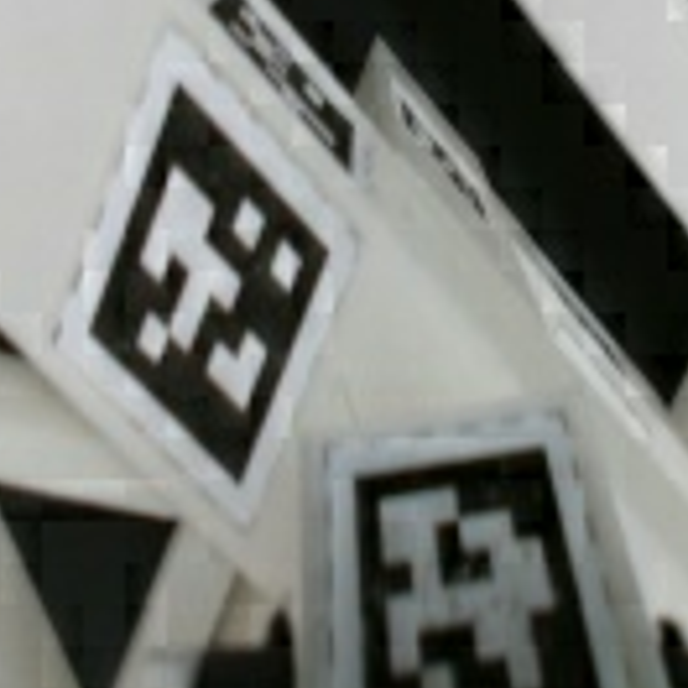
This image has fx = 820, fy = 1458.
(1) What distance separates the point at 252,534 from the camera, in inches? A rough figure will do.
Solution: It's 4 in away.
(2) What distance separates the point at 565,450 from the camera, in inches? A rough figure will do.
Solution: It's 3 in away.
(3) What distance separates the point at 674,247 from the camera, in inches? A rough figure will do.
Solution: It's 8 in away.
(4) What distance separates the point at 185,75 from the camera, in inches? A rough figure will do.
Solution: It's 4 in away.
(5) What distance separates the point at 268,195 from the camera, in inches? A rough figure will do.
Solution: It's 4 in away.
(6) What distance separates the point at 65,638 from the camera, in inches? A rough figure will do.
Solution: It's 9 in away.
